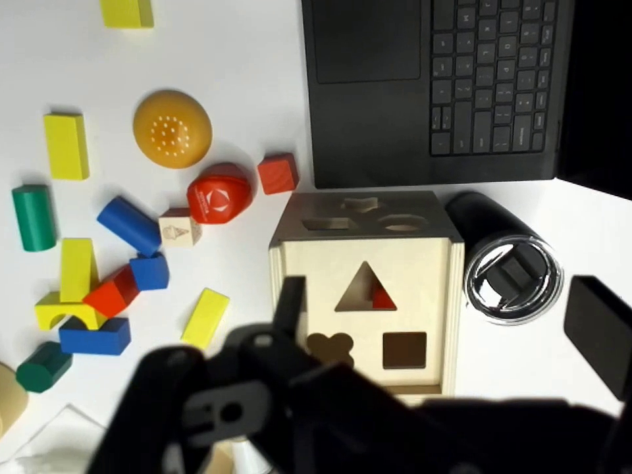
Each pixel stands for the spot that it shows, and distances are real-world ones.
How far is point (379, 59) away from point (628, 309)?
1.070 ft

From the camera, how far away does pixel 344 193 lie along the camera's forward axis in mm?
451

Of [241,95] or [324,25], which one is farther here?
[241,95]

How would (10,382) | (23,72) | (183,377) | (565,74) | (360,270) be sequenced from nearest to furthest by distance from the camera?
(183,377)
(360,270)
(565,74)
(23,72)
(10,382)

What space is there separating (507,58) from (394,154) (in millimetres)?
122

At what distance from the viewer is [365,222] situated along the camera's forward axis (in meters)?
0.37

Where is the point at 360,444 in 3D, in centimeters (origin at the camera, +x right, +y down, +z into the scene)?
(0.7, 3.4, 7.9)

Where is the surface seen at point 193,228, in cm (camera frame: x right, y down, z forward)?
(-11.4, -0.8, 46.1)

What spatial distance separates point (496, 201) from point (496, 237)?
104 mm

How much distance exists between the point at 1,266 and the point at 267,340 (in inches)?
19.97

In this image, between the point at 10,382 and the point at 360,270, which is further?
the point at 10,382

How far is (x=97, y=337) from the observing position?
50.1cm

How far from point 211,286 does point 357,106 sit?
23.5cm

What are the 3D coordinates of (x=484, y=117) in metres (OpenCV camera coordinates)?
(0.146, -0.104, 0.412)

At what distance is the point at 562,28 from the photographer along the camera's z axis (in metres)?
0.38

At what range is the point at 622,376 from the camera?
12.3cm

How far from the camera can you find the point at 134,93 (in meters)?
0.44

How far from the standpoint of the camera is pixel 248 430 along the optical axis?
11.7 centimetres

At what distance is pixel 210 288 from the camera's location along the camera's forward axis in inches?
19.90

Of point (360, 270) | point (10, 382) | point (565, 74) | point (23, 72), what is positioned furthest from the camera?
point (10, 382)

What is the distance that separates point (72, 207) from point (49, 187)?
2.7 centimetres

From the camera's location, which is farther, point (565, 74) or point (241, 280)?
point (241, 280)

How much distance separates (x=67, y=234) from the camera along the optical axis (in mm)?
499
